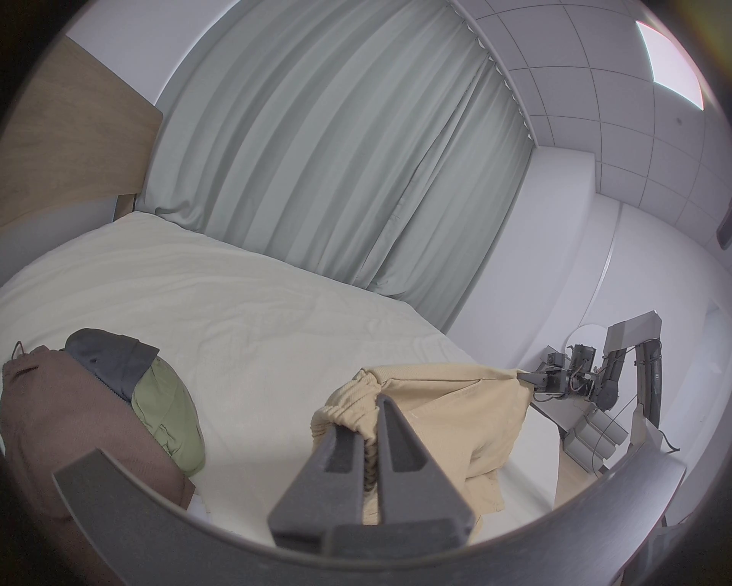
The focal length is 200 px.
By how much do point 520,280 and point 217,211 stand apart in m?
2.58

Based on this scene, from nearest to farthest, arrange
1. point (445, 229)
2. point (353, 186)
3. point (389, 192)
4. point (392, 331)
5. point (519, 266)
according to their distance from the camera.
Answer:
point (392, 331) < point (353, 186) < point (389, 192) < point (445, 229) < point (519, 266)

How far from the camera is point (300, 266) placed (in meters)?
1.18

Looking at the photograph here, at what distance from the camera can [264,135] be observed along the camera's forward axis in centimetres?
74.5

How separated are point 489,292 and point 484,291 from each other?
0.182 ft

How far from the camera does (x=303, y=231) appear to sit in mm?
1080

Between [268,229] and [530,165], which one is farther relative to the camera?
[530,165]

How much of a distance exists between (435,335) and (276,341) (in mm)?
1053

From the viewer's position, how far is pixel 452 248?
5.613 feet

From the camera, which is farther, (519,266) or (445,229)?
(519,266)

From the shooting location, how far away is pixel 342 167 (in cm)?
99.9

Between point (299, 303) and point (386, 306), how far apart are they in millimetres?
711

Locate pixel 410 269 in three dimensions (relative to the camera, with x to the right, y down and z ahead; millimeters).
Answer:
(365, -196, 1579)

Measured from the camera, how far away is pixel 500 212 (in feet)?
5.93

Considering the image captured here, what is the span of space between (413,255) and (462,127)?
109.9cm

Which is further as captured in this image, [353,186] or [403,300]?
[403,300]

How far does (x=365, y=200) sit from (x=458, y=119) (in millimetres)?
1003

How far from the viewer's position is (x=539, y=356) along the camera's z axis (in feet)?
5.55

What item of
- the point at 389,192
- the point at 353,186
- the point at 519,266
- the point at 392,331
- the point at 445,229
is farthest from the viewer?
the point at 519,266

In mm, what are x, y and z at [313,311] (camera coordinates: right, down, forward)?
(-187, 64, 701)

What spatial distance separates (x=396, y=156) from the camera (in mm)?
1101

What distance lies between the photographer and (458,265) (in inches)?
72.93

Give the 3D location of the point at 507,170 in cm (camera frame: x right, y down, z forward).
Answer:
(148.6, -128.8, 158.8)
